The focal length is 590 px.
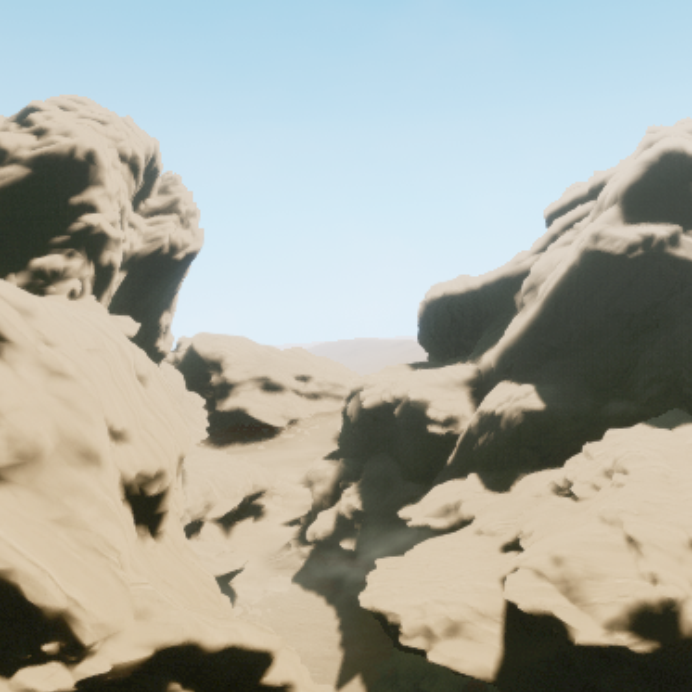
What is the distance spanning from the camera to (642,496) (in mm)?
35244

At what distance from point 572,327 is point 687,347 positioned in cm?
1296

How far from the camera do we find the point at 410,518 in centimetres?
5646

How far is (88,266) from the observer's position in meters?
47.9

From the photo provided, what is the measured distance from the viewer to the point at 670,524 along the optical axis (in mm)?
32490

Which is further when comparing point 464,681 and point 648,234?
point 648,234

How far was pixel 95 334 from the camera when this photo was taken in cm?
3377

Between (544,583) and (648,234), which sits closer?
(544,583)

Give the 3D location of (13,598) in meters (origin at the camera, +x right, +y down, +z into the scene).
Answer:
(-11.37, 8.94, 22.84)

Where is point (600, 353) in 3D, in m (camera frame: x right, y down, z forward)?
(27.23, 0.86, 59.70)

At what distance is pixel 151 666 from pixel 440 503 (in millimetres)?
35302

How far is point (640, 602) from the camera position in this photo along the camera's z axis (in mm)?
28507

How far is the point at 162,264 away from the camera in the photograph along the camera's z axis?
60.2 m

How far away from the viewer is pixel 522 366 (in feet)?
210

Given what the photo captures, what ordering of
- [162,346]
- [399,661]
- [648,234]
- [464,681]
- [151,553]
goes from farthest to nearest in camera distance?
[162,346]
[648,234]
[399,661]
[464,681]
[151,553]

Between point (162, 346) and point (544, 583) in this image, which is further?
point (162, 346)

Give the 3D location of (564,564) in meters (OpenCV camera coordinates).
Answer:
(12.52, 12.53, 31.84)

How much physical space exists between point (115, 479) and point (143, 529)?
132 inches

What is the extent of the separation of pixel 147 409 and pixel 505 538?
24592mm

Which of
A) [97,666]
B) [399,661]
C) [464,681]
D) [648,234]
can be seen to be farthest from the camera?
[648,234]

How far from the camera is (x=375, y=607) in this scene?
35.5 metres

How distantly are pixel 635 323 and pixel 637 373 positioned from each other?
607cm

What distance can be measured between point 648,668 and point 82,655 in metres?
26.3
